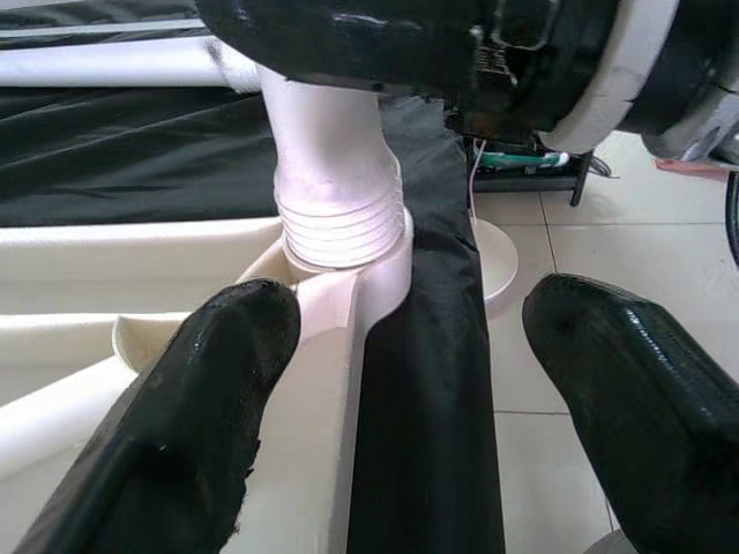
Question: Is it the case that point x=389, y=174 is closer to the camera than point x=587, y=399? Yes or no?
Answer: No

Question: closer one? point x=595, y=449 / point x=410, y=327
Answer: Point x=595, y=449 is closer.

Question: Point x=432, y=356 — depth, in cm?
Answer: Close to 21.6 centimetres.

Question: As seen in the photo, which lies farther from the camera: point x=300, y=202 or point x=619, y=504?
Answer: That would be point x=300, y=202.

